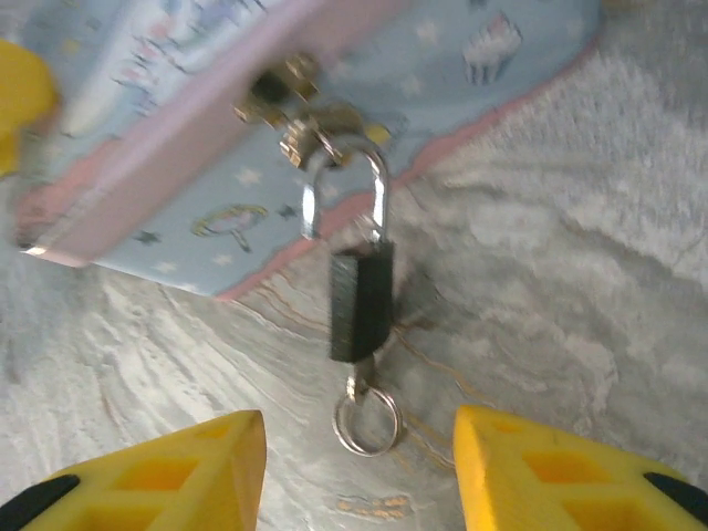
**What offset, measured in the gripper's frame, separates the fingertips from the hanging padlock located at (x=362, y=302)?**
right by 0.1cm, up by 1.6cm, forward by 2.8cm

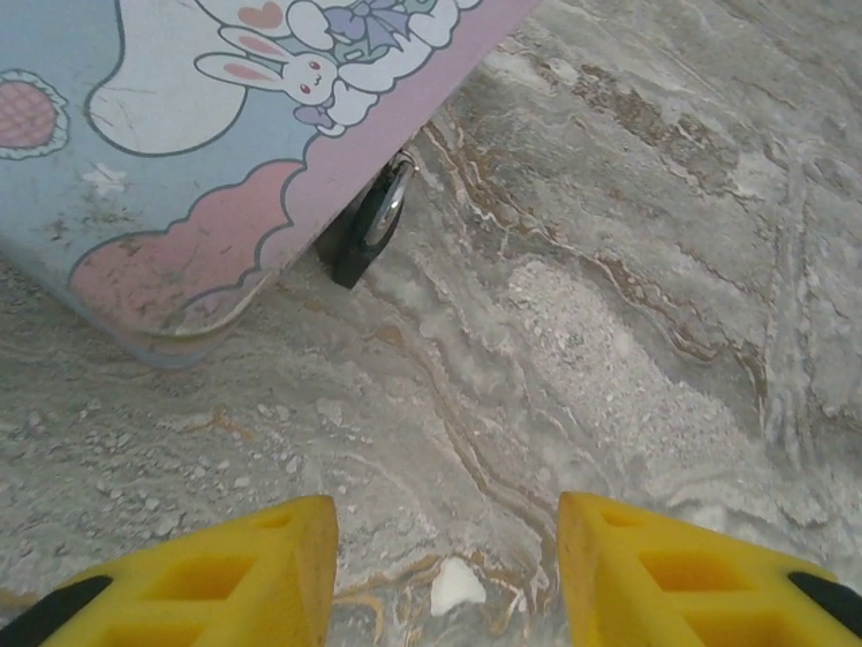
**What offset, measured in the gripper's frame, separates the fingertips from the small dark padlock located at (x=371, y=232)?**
left by 2.2cm, up by 2.9cm, forward by 8.1cm

